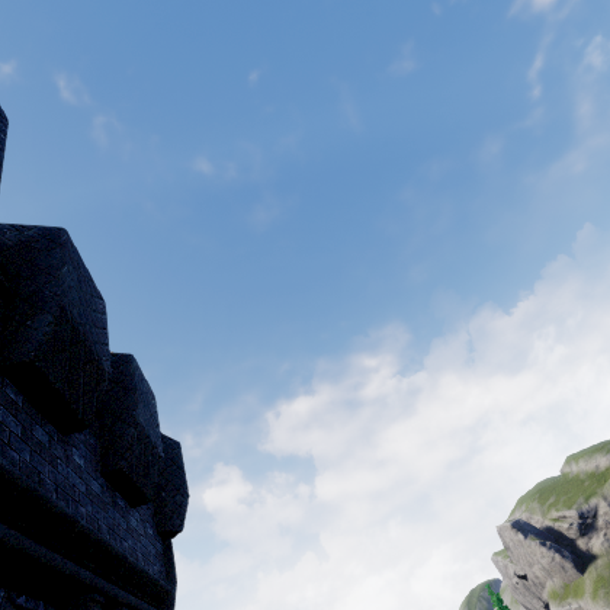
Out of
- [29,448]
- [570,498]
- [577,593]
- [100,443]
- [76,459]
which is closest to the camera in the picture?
[29,448]

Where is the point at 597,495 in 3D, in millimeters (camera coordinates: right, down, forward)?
(46292, 30050, 70203)

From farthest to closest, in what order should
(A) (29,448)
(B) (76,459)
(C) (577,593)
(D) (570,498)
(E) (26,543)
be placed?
(D) (570,498) > (C) (577,593) > (B) (76,459) > (A) (29,448) > (E) (26,543)

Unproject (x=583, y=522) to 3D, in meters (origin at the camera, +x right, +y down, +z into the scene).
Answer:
(43.94, 34.10, 70.29)

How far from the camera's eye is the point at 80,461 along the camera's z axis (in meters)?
5.52

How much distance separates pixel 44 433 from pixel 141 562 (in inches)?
127

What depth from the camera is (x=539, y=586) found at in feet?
251

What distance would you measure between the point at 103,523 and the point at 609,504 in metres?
84.4

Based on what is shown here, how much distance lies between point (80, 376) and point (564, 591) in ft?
293

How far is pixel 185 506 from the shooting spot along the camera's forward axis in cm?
884

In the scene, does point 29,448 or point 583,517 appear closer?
point 29,448

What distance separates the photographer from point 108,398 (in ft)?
22.2

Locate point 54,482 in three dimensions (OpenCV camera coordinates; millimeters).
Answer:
(-2388, 1715, 4689)

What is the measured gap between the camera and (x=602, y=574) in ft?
211

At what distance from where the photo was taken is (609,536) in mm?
66953

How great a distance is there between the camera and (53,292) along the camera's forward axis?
4.70 metres

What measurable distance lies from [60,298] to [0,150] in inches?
54.4

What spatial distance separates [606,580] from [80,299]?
272ft

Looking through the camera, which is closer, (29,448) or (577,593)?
(29,448)

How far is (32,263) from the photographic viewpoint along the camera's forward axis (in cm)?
496

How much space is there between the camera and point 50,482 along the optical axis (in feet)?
15.1

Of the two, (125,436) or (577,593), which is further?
(577,593)

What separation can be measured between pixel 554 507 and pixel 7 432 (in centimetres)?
9176
